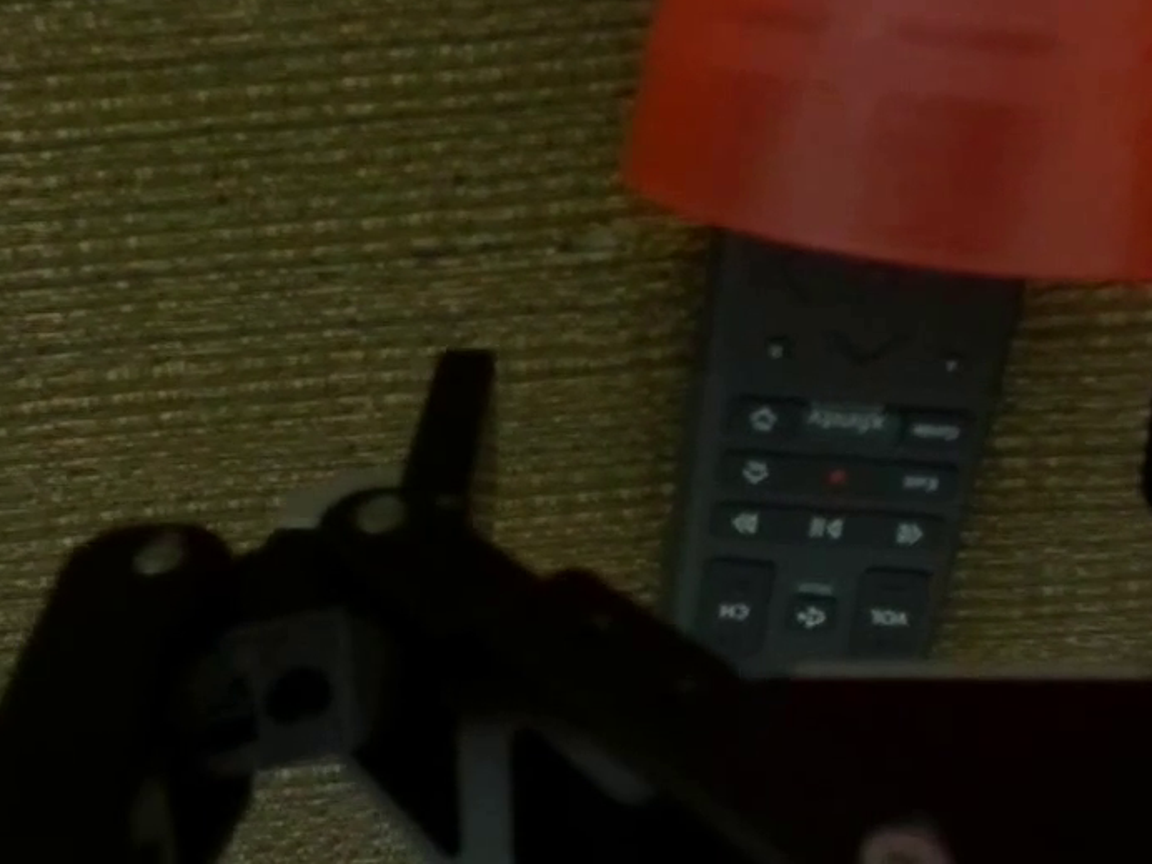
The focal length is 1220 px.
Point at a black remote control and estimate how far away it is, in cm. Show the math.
Pixel: (856, 350)
Edges: (690, 445), (968, 492)
Apparent size = √((968 - 690)² + (492 - 445)²) = 282 px
Actual size ≈ 4.3 cm
Distance from the camera = focal length × actual size / apparent size = 1220 × 4.3 / 282 = 18.6 cm
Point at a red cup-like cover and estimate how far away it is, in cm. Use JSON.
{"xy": [959, 84], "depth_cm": 12.1}
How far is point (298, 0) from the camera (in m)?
0.176
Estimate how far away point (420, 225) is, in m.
0.186
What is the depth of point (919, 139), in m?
0.122
